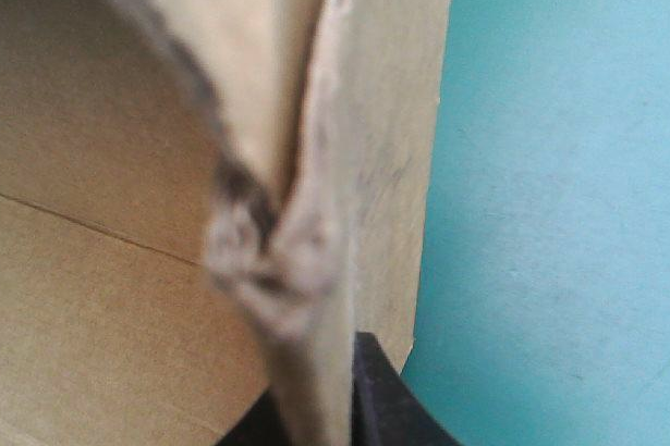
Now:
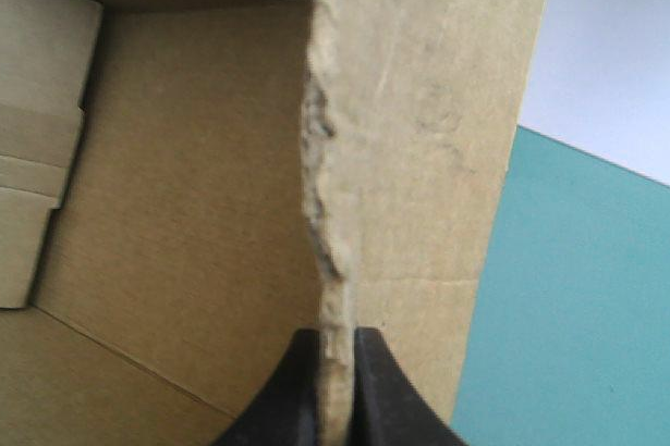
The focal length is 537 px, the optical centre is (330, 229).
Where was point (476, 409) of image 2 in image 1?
[609, 53]
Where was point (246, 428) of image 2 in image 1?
on the gripper
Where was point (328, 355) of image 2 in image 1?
moved
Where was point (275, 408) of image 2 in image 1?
on the gripper
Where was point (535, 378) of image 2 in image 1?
out of view
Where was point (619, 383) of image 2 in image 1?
out of view
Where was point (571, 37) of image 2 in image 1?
out of view
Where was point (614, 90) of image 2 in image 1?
out of view
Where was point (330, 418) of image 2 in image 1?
moved
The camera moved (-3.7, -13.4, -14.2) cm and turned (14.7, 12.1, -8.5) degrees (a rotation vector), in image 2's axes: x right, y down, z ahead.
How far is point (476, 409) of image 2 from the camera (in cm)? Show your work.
Match in image 1: (609, 53)
Lens distortion: small
Without the rotation = (609, 53) rotated by (-14.7, -12.1, 8.5) degrees = (480, 234)
Disparity in y = 234 - 409 = -175 px
Pixels from centre = 234 - 229 = 5 px
Depth = (focal length * move down - pixels from centre * move ahead) / disparity = (537 * (-13.4) - 5 * (-14.2)) / (-175) = (-7195.8 - (-71)) / (-175) = -7124.8 / (-175) = 40.7 cm
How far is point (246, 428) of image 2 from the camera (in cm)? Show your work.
Match in image 1: it moves with the camera, so can't triangulate
Depth by eye ≈ 8.0 cm
